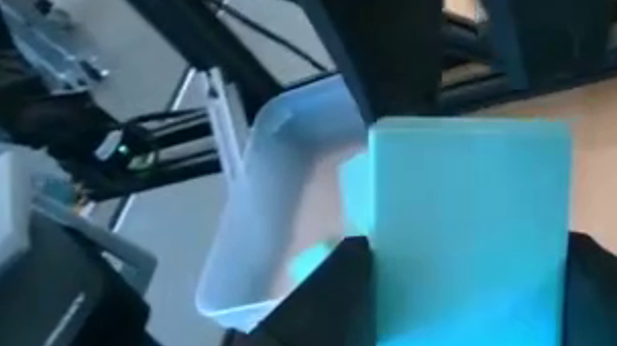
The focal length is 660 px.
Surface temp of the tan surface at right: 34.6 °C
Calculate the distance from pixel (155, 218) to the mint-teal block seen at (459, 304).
2243 mm.
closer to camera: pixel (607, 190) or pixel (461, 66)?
Pixel (607, 190).
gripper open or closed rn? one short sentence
It's closed on a teal block.
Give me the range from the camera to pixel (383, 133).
101 mm.
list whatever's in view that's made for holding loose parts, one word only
bin
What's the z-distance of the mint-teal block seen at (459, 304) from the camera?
101 mm.
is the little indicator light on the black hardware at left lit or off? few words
lit, glowing green
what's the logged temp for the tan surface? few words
34.6 °C
